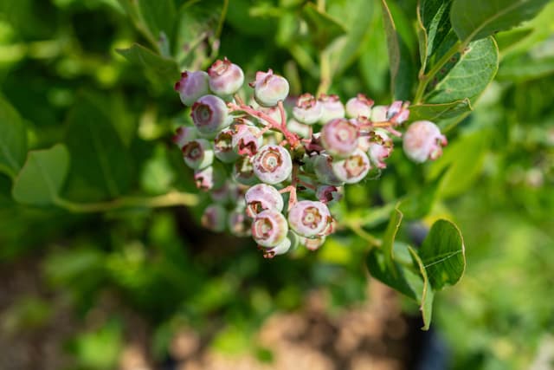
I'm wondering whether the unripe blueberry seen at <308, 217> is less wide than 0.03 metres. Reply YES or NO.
YES
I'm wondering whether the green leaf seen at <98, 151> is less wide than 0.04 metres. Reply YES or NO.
YES
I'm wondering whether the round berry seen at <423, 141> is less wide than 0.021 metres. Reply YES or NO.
YES
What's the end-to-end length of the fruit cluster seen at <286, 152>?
approximately 64 millimetres
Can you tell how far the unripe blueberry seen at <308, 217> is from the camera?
approximately 188 millimetres
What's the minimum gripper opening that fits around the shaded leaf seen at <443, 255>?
approximately 12 millimetres
